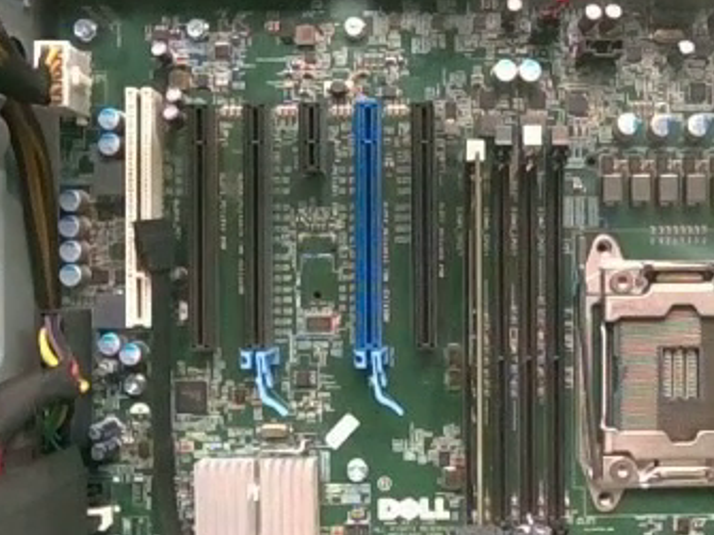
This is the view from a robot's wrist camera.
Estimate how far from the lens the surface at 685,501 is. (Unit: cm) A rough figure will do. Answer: about 30 cm
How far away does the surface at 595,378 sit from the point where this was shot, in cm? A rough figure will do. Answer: about 31 cm
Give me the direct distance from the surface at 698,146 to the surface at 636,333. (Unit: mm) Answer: about 75 mm
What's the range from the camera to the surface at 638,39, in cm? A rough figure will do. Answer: about 31 cm
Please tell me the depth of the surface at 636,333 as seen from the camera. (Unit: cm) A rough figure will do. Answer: about 30 cm
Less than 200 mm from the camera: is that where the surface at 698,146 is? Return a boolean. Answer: false
